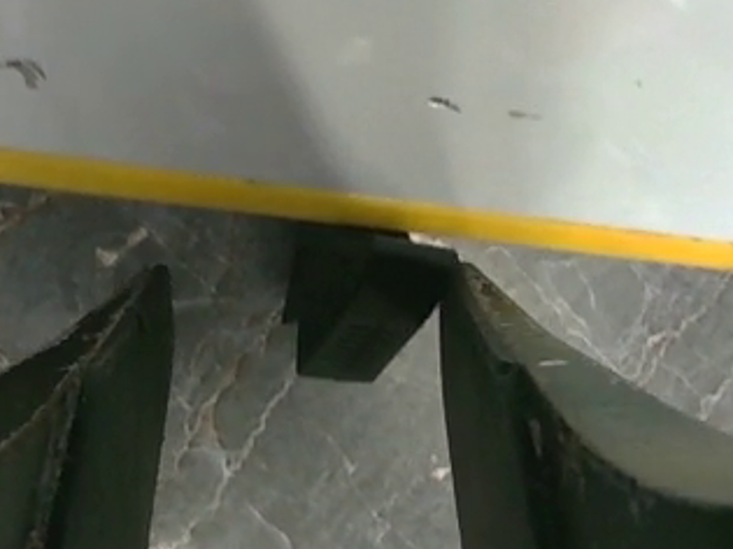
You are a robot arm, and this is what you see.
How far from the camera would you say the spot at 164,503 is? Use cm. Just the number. 16.4
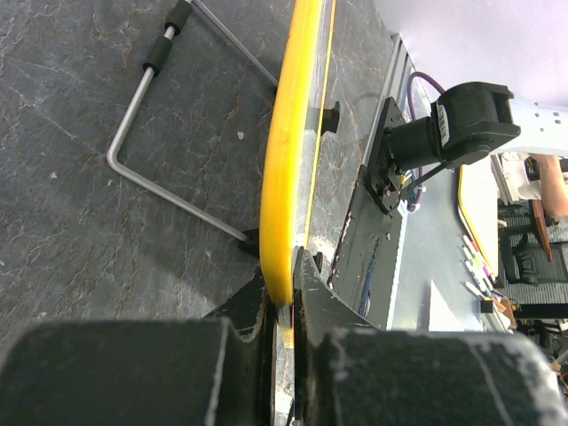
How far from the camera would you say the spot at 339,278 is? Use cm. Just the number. 34.1
